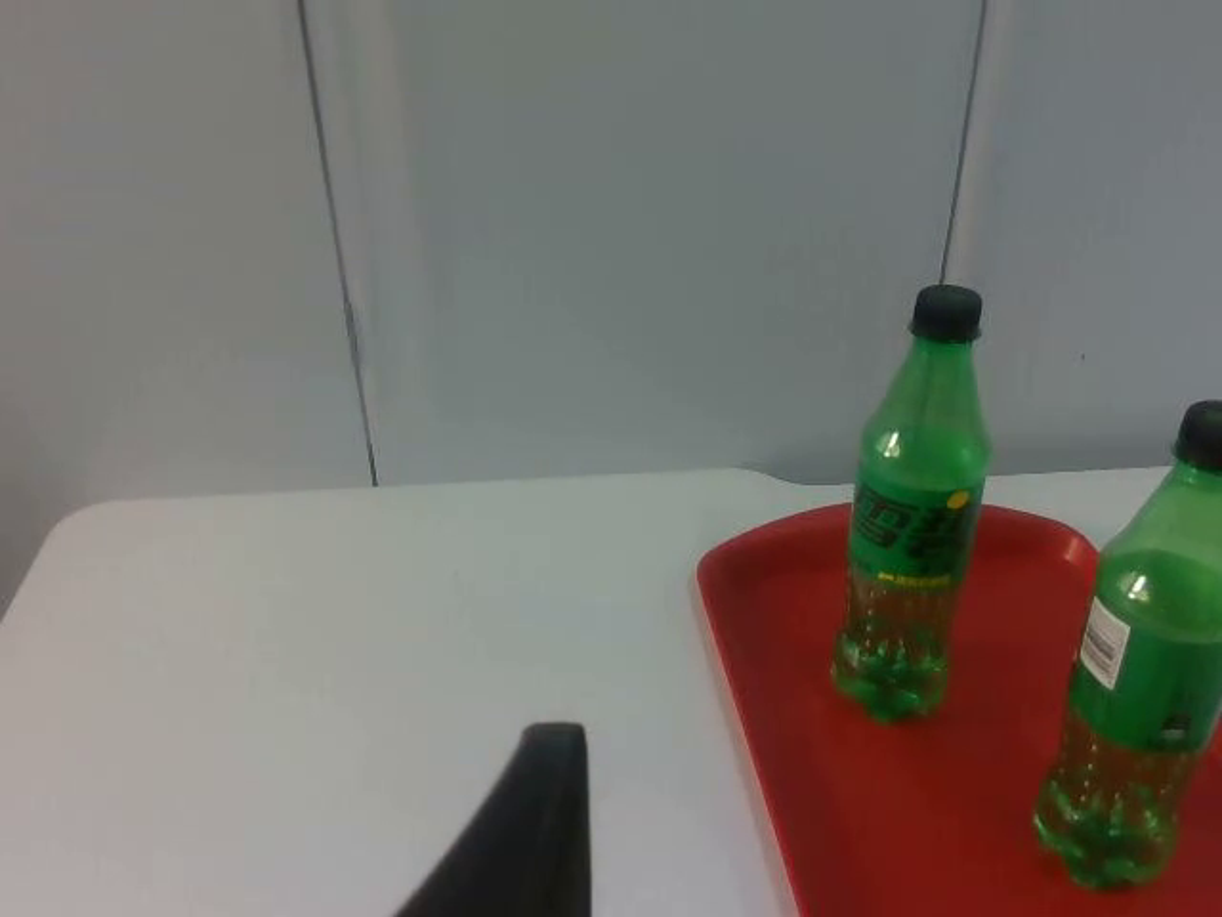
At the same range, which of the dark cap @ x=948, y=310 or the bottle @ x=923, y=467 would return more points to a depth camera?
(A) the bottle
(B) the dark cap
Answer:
(A)
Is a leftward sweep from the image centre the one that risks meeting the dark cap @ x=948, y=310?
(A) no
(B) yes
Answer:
(A)
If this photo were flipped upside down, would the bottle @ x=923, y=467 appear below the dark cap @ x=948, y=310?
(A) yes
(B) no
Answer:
(B)
